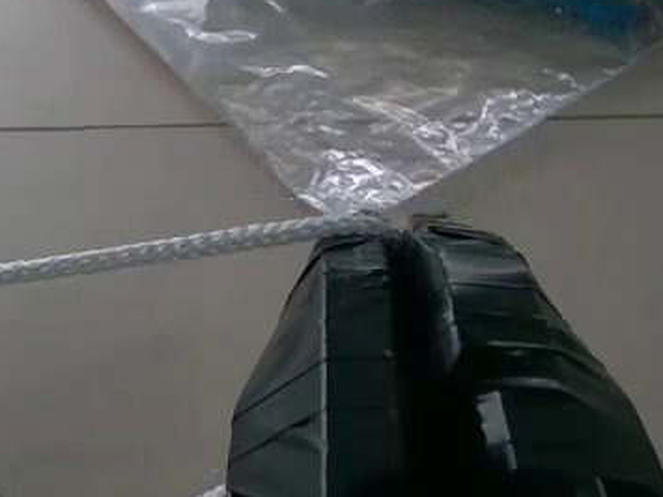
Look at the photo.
1. Measure the straight-line distance from the spot at (342, 367) to the spot at (374, 376). Use cm.
0.3
2. From where this photo was taken, how far away is the spot at (342, 367) (cm)?
6.5
3. As seen in the photo, which lies farther from the camera: the spot at (340, 154) or the spot at (441, 301)?
spot at (340, 154)
4. how far between the spot at (441, 301) and the spot at (338, 98)
Use cm.
14.4
5. Out of the spot at (374, 376) and the spot at (338, 98), which one is the farther away?
spot at (338, 98)
6. Camera-to-spot at (142, 374) range (cm)?
13.9
